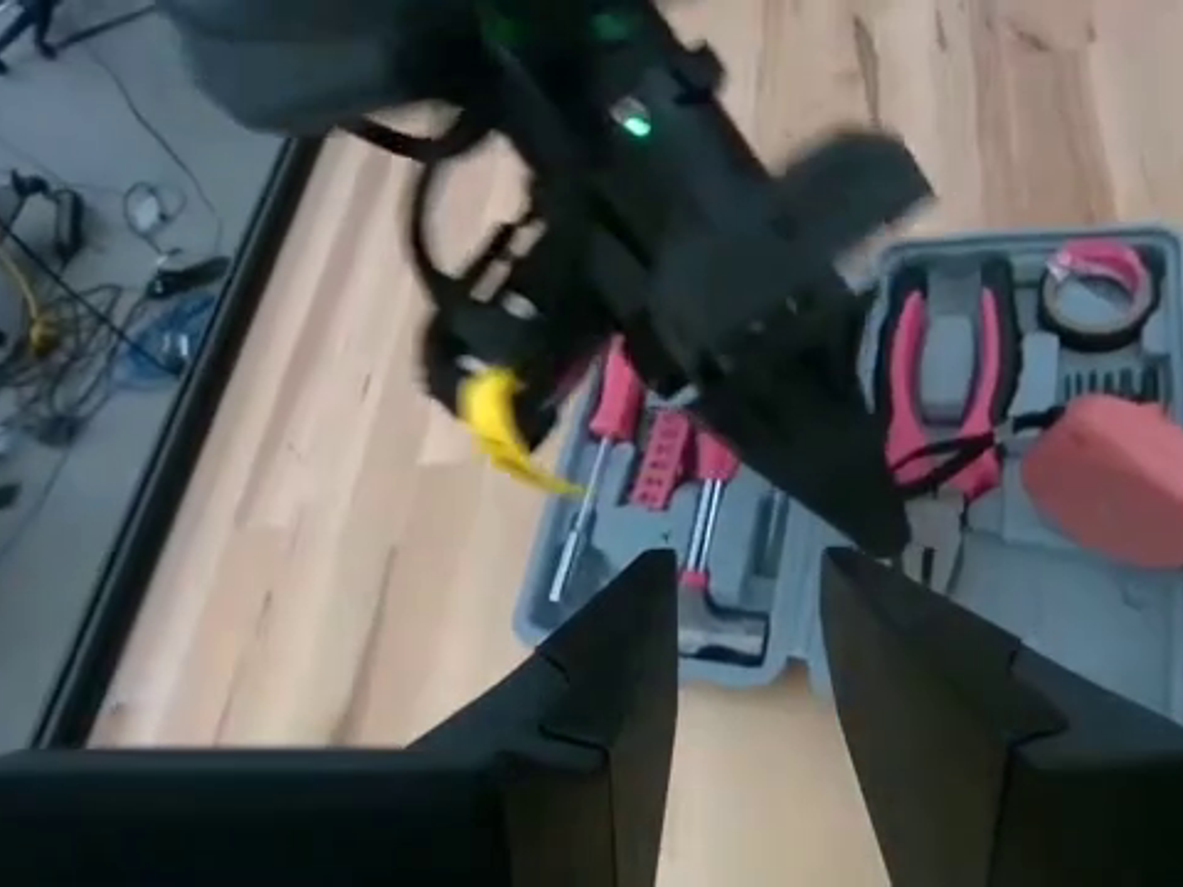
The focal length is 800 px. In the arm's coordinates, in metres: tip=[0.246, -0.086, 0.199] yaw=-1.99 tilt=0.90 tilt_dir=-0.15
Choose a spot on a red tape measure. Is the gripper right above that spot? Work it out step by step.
Red tape measure: at (1152, 481)
Going straight down, the gripper lands at: (892, 777)
Gap right in the picture ≈ 0.093 m
Gap up in the picture ≈ 0.073 m
Picture right, in the arm's axes = (cos(yaw), sin(yaw)) = (cos(-1.99), sin(-1.99)) = (-0.407, -0.913)
Picture up, in the arm's axes = (-sin(yaw), cos(yaw)) = (0.913, -0.407)
Move = gap right * picture right + gap up * picture up = 0.093 * (-0.407, -0.913) + 0.073 * (0.913, -0.407) = (0.029, -0.115) m
Target = tip + move = (0.246, -0.086) + (0.029, -0.115) = (0.275, -0.201) m
Length of the move = sqrt(0.029^2 + (-0.115)^2) = 0.119 m
Lined up (within 0.02 m)? 0.119 >= 0.02, so no
